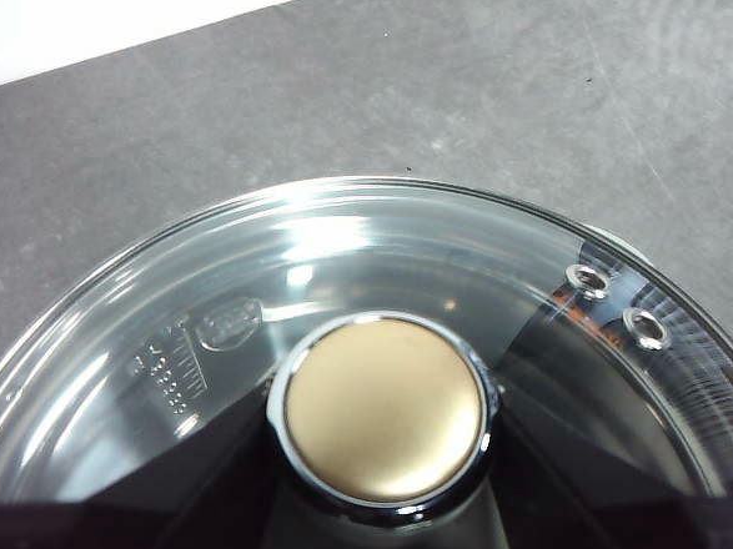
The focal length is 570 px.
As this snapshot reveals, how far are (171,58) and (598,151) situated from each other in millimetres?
398

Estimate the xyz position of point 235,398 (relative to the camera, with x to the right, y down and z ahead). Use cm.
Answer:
(-4.7, 4.5, 20.7)

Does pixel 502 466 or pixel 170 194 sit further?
pixel 170 194

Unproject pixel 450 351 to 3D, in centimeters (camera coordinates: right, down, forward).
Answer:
(1.8, 1.6, 11.9)

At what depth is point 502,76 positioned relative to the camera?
1.770ft

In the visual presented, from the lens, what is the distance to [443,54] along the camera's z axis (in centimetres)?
56.2

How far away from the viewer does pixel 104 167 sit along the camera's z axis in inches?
17.45

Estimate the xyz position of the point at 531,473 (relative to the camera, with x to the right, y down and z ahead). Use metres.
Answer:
(0.027, 0.033, 0.094)

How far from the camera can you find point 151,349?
0.676 ft

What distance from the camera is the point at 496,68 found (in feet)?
1.80

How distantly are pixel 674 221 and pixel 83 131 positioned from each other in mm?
470

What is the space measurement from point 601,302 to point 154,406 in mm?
164

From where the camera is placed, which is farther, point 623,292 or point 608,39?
point 608,39

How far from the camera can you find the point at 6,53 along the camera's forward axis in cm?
49.8

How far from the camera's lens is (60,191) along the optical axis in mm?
426

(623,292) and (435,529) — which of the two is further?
(623,292)

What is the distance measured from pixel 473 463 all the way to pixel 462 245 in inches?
4.87

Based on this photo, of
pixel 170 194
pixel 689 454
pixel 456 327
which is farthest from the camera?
pixel 170 194

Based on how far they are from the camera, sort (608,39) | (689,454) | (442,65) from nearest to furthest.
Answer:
1. (689,454)
2. (442,65)
3. (608,39)

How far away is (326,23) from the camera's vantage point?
59.5cm

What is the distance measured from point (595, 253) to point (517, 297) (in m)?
0.03

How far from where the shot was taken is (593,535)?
0.07m

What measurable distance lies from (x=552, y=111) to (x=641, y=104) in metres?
0.09
